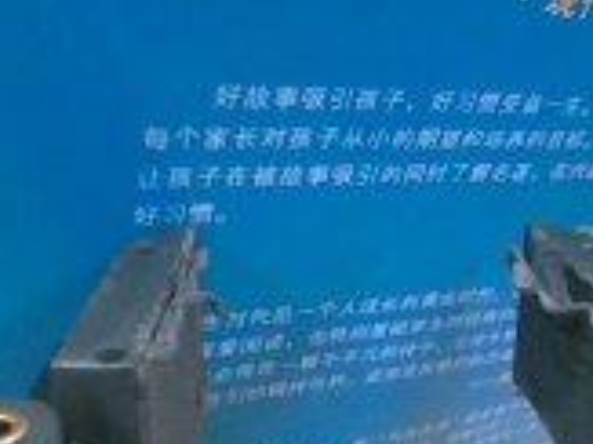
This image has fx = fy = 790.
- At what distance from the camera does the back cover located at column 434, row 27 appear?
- approx. 106 mm
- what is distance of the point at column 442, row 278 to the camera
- approx. 138 mm
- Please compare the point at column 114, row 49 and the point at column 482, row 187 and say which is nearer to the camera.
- the point at column 114, row 49
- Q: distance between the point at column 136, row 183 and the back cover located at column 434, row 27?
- approx. 45 mm
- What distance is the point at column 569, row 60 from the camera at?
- approx. 118 mm
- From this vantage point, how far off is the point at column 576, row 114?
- approx. 126 mm
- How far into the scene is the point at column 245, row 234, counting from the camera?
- approx. 115 mm
